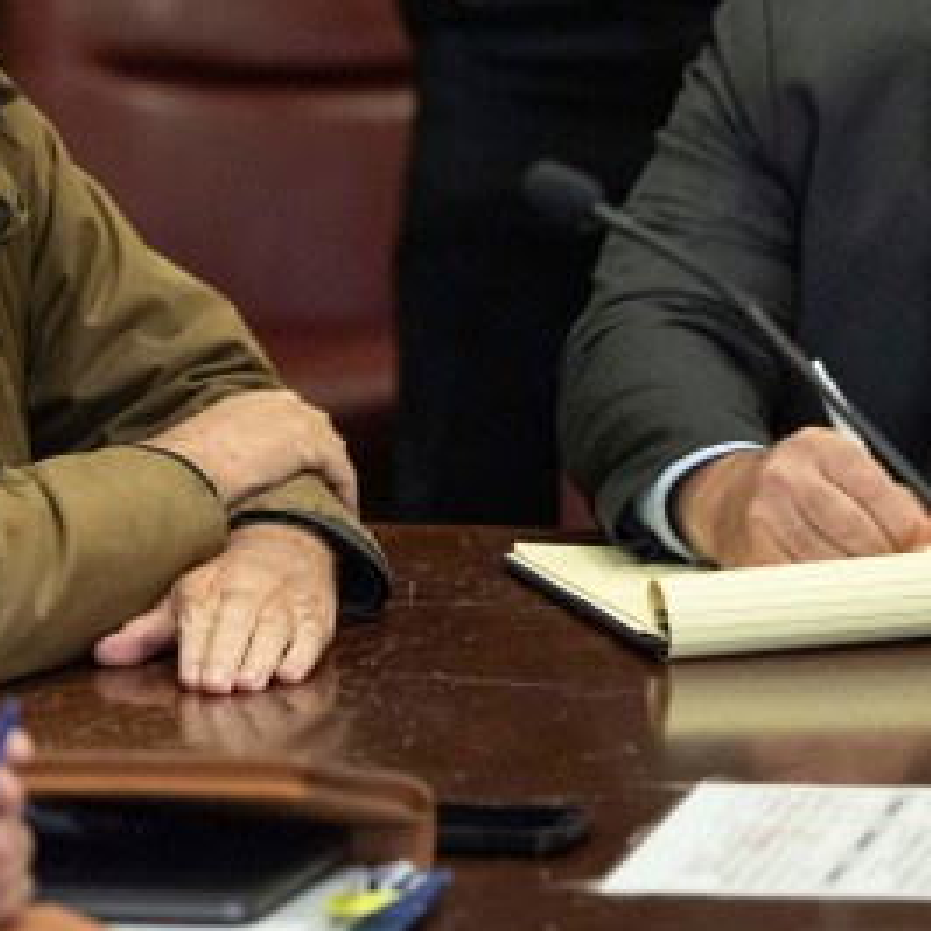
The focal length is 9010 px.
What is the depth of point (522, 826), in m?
4.680
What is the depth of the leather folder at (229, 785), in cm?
427.0
